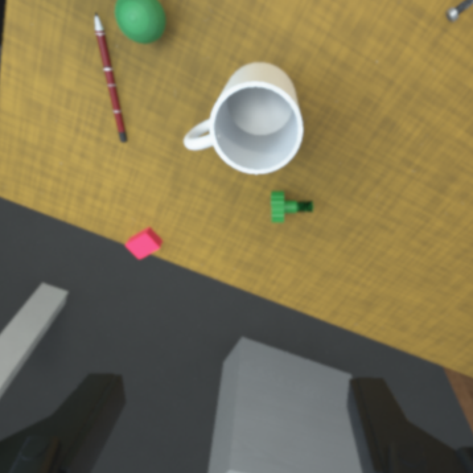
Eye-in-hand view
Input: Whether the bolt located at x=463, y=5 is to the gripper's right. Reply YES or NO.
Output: YES.
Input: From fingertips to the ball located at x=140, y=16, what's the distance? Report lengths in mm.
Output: 313 mm.
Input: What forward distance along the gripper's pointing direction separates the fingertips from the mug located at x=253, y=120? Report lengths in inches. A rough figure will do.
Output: 13 in.
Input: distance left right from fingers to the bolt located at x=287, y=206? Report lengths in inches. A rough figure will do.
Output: Right 1 in.
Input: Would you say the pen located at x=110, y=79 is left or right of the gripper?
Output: Left.
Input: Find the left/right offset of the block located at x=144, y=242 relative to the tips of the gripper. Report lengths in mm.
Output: Left 160 mm.
